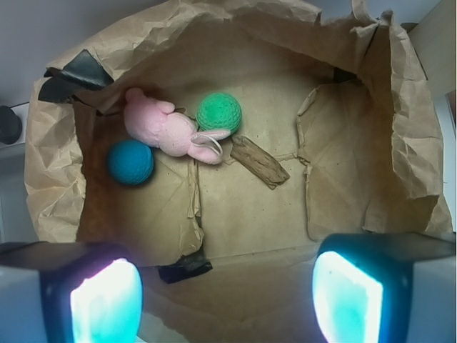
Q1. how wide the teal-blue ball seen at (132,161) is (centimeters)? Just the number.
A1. 3.9

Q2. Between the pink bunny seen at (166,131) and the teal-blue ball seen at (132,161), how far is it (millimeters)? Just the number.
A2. 39

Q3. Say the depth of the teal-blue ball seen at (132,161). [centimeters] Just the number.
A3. 19.9

